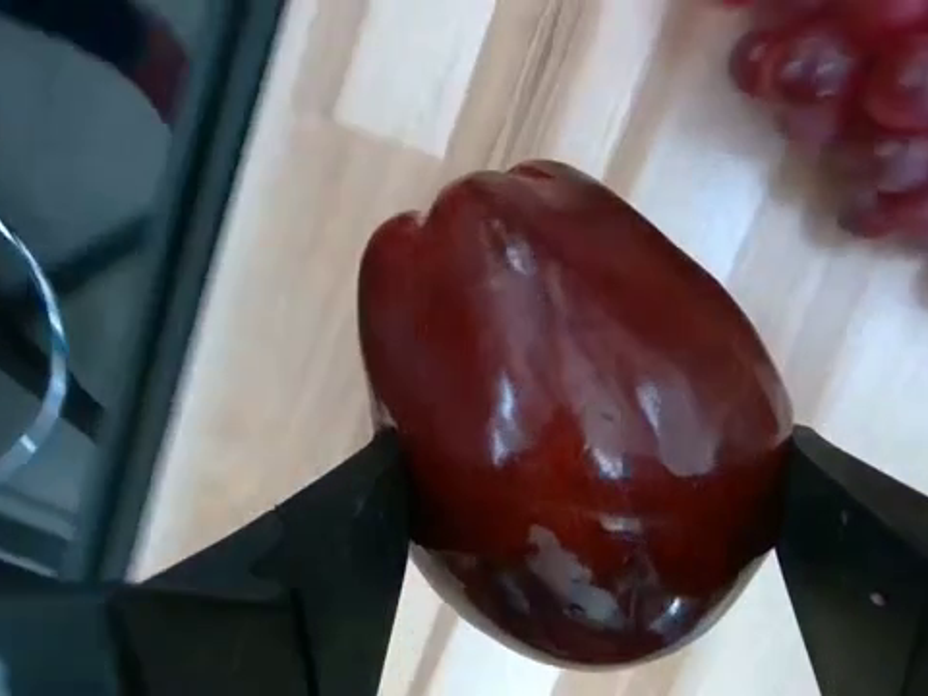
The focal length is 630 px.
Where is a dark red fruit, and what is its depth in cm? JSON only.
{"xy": [573, 376], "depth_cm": 9.7}
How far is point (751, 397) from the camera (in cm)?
9.9
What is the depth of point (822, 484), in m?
0.082
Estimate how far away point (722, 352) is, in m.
0.099
